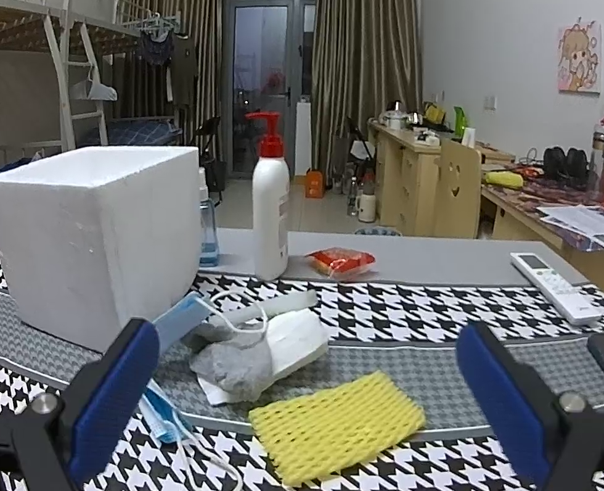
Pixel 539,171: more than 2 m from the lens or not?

No

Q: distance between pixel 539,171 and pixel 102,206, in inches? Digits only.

54.8

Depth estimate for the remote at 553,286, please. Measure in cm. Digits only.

40.0

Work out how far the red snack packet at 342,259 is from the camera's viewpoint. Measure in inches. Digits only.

18.2

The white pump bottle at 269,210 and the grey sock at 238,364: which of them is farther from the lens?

white pump bottle

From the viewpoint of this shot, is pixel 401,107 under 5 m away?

Yes

